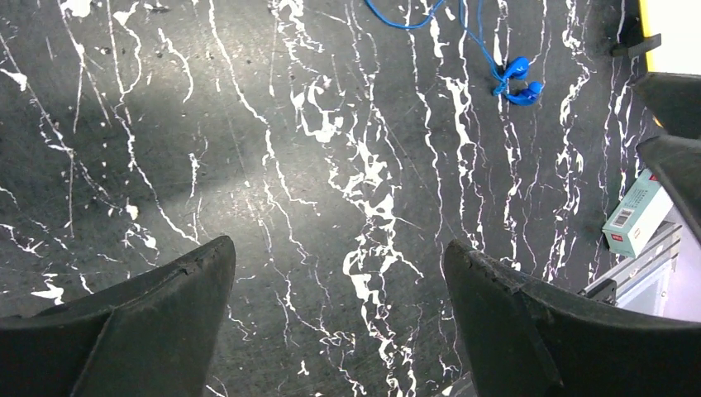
estimated 3D distance, pixel (511, 332) to pixel (514, 260) = 351 millimetres
pixel (388, 273) camera depth = 318 millimetres
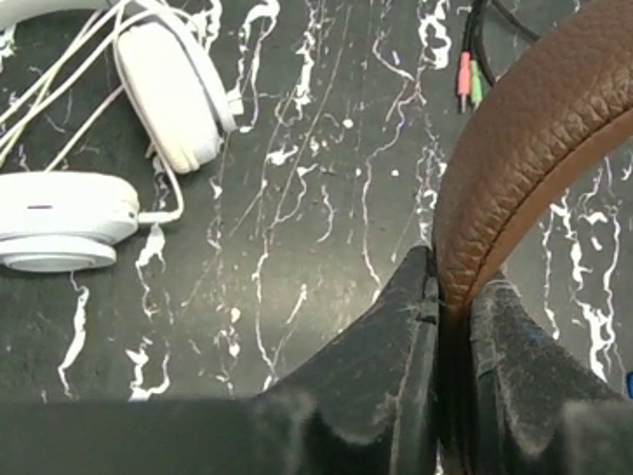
estimated 3D distance, pixel (501, 256) to pixel (211, 87) = 369 millimetres
pixel (261, 265) camera depth = 519 millimetres
